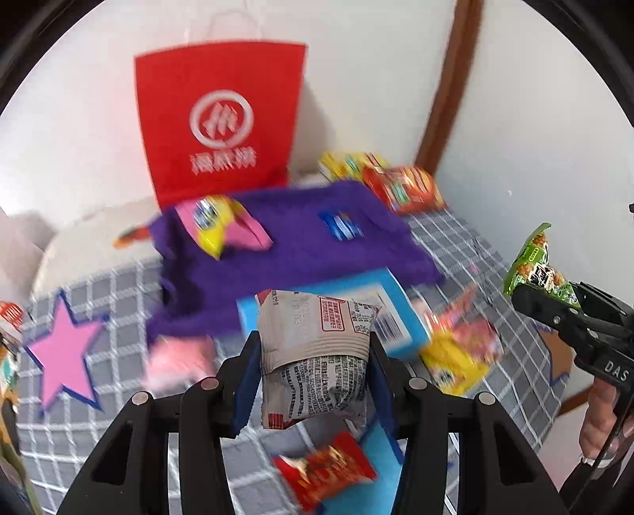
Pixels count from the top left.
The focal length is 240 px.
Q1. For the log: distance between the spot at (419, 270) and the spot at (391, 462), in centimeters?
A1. 23.0 cm

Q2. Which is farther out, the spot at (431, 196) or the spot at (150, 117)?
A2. the spot at (431, 196)

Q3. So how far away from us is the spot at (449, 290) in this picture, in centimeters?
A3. 32.3 cm

